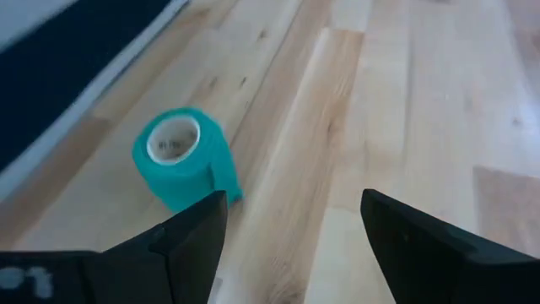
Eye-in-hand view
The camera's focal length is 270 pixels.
Robot: what's my move to the teal tape roll in my own frame, on all axes (metres)? Answer in a sentence.
=> Move 0.054 meters to the left, 0.008 meters up and 0.029 meters forward.
